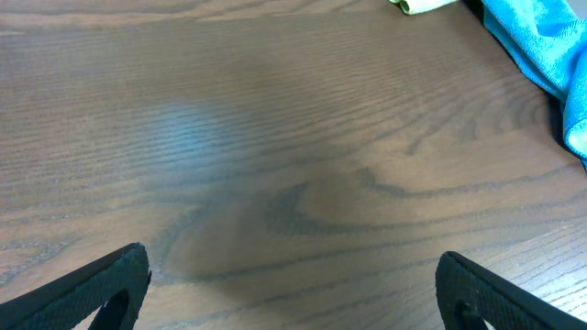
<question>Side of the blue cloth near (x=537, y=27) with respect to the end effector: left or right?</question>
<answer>Right.</answer>
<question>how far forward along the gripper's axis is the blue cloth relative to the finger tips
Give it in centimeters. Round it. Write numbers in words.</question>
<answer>Twenty-nine centimetres.</answer>
